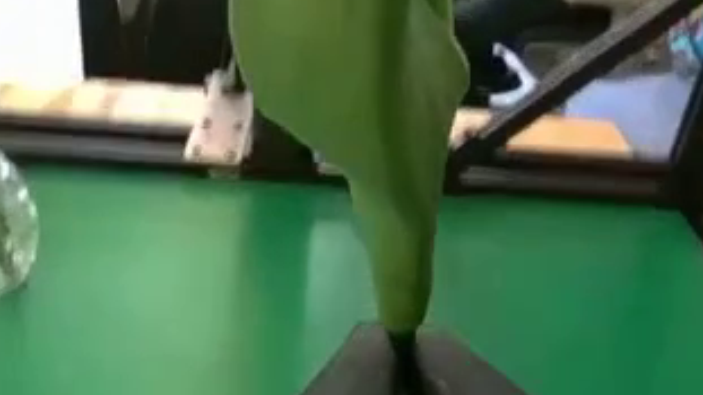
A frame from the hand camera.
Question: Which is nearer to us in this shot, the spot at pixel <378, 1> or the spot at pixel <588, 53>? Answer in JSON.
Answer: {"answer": "spot at pixel <378, 1>"}

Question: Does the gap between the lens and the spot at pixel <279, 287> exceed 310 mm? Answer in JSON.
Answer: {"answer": true}

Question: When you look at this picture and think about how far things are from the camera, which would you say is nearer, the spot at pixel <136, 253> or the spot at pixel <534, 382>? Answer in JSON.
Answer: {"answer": "spot at pixel <534, 382>"}

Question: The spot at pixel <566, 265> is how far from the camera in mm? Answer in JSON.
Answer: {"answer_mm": 580}

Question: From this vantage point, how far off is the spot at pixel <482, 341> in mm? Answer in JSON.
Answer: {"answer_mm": 492}

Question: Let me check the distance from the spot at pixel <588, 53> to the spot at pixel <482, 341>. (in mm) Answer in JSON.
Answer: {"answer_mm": 266}

